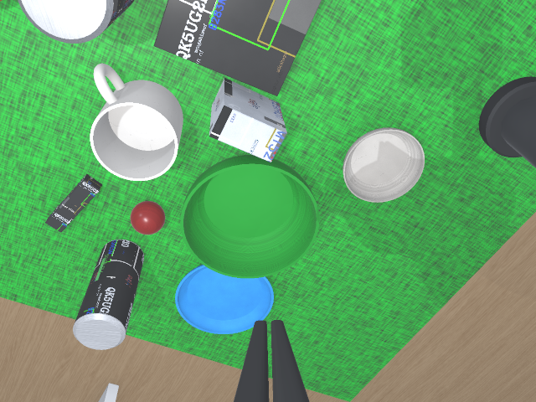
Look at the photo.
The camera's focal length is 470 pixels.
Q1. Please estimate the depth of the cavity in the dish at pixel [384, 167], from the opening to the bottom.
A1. About 20 mm.

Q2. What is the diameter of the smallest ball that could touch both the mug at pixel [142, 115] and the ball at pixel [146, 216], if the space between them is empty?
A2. About 57 mm.

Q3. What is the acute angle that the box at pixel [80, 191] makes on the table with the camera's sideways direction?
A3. About 45 degrees.

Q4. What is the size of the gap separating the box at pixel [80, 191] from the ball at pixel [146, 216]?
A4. About 41 mm.

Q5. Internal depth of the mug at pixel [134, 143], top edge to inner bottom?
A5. About 63 mm.

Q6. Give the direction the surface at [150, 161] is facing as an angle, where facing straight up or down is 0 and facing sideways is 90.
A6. About 90 degrees.

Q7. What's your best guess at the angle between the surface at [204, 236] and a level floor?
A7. About 61 degrees.

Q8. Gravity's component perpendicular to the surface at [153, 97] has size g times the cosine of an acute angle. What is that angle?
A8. About 90 degrees.

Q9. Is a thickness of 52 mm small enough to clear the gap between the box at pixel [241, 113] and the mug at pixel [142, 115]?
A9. No.

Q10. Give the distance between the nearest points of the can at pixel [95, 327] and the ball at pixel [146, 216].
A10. About 33 mm.

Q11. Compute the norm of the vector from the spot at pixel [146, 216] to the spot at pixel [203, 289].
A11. About 155 mm.

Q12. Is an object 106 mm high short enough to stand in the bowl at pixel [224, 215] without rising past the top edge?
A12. No.

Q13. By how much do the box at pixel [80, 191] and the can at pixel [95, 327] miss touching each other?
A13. About 51 mm.

